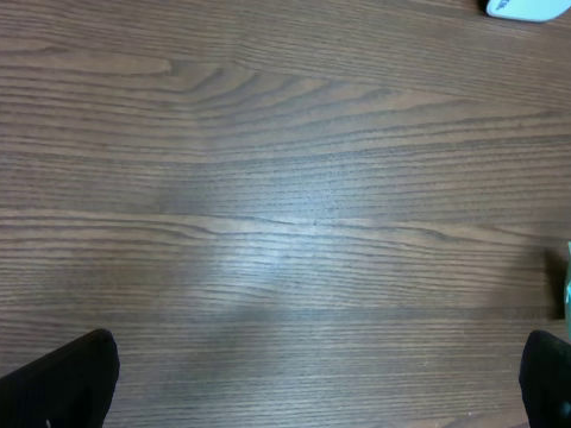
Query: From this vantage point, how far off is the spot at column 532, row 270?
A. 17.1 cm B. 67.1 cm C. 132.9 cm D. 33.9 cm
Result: D.
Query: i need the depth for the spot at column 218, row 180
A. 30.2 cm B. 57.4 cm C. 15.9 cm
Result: A.
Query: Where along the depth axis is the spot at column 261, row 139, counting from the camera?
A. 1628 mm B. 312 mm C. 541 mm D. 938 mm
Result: B.
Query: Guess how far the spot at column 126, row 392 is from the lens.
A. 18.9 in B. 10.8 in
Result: B.
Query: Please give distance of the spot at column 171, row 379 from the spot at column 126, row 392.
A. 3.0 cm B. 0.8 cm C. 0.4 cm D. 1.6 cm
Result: A.
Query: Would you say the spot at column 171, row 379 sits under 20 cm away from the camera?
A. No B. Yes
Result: A.
